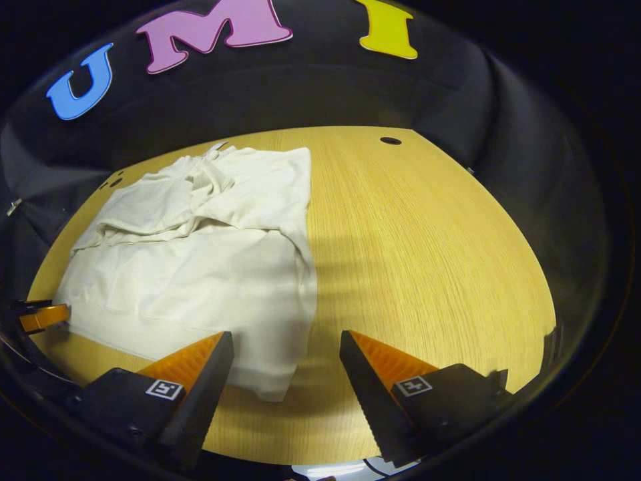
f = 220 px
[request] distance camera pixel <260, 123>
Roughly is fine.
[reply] Depth: 51 centimeters.
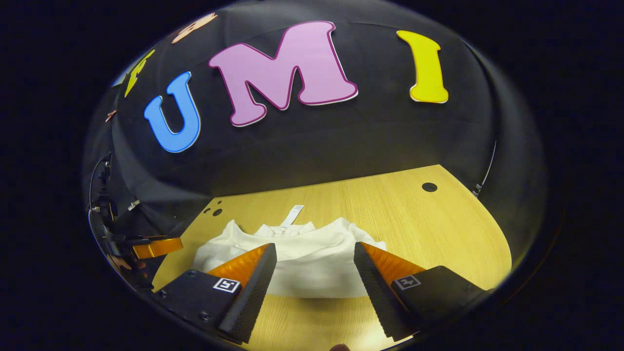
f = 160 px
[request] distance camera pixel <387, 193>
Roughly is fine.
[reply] Depth: 46 centimeters.
